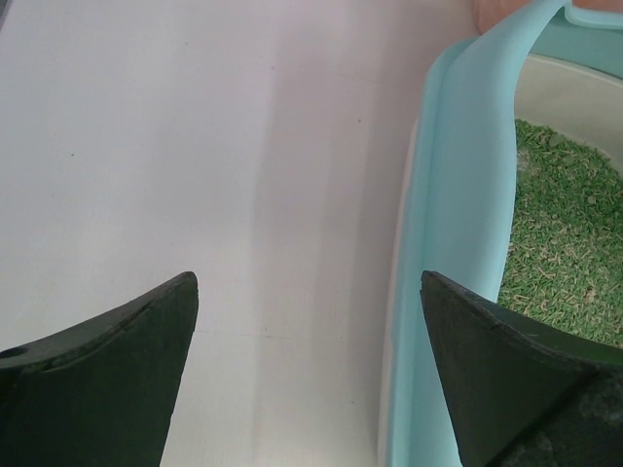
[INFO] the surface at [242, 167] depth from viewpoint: 37.6 cm
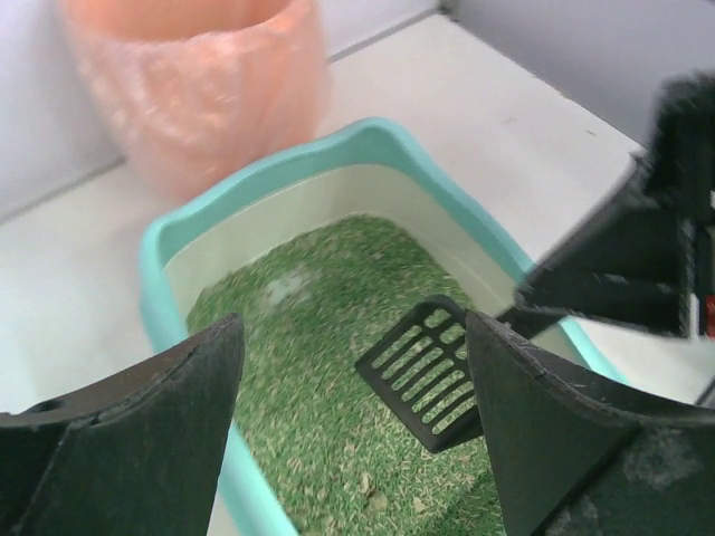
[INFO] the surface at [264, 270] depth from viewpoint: 52.6 cm
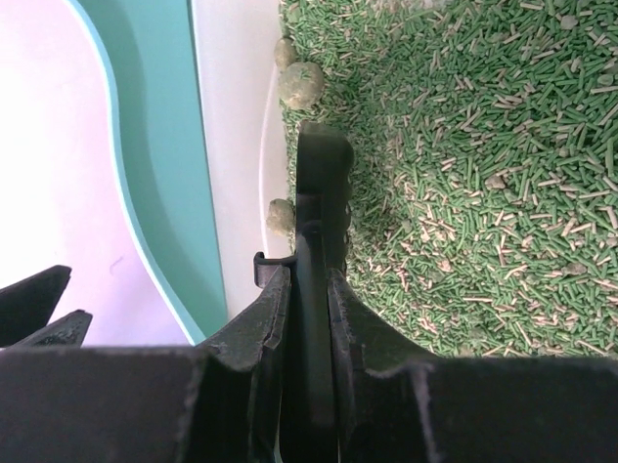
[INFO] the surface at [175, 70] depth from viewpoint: 24.7 cm
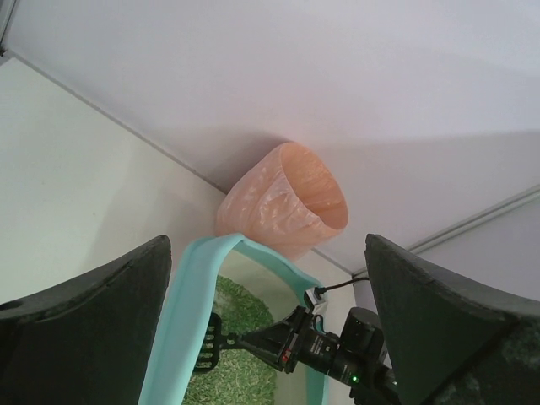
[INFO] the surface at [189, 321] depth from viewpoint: 47.0 cm
